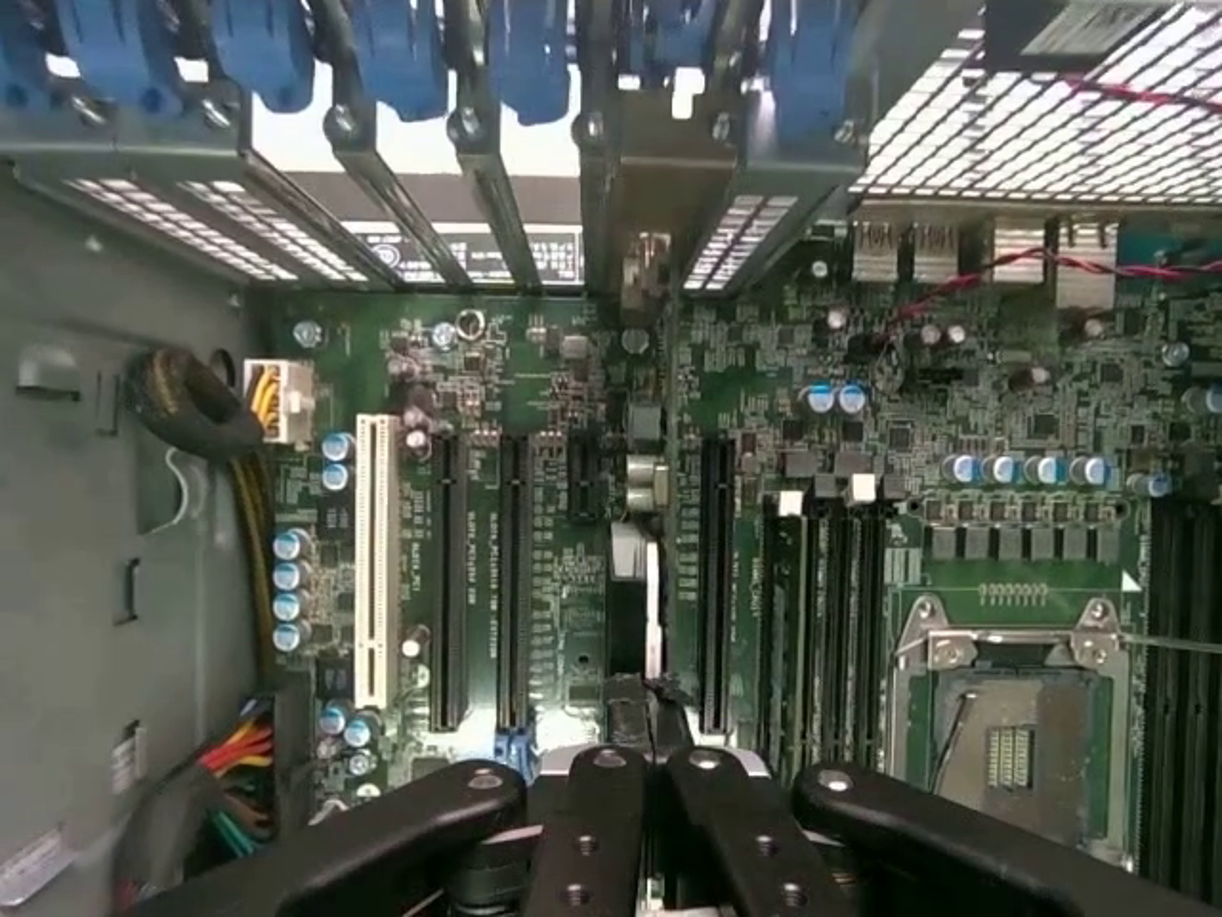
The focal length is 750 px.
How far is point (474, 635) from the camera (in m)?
0.231
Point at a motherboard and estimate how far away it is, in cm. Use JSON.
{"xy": [842, 520], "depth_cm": 23.0}
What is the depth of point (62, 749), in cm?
15.1
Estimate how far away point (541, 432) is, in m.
0.231
